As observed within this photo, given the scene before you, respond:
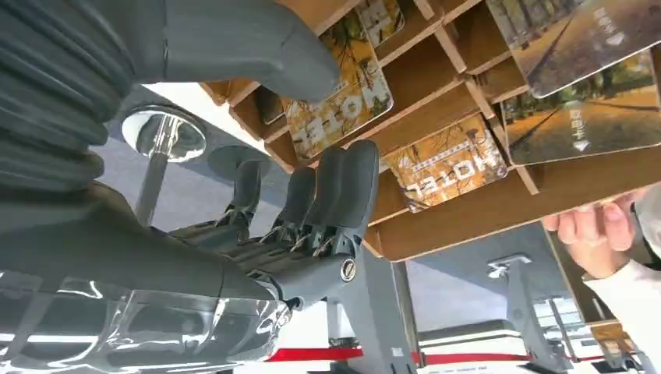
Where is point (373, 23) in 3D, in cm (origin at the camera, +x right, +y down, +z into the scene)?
(2.0, -7.8, 15.7)

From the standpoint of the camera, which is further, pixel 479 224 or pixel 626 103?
pixel 479 224

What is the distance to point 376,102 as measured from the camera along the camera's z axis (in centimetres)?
14.7

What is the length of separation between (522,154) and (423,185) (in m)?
0.05

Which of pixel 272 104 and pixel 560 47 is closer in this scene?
pixel 560 47

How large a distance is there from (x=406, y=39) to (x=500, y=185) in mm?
108

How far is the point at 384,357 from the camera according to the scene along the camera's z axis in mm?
1144

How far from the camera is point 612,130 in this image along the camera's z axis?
147mm

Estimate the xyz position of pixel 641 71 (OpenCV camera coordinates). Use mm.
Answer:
(133, -51, 143)

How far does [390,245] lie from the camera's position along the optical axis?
22.8 centimetres

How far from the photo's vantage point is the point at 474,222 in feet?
0.66

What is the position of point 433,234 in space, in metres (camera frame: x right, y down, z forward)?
(0.065, 0.029, 0.214)

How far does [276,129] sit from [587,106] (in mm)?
149

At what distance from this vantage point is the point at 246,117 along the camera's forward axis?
185 millimetres

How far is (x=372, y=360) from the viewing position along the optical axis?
115.4 cm

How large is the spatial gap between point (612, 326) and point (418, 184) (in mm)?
2419

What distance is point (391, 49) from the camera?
14.8cm

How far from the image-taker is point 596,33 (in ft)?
0.40

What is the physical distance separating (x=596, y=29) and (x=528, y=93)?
0.04m

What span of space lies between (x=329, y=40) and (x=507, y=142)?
100 mm
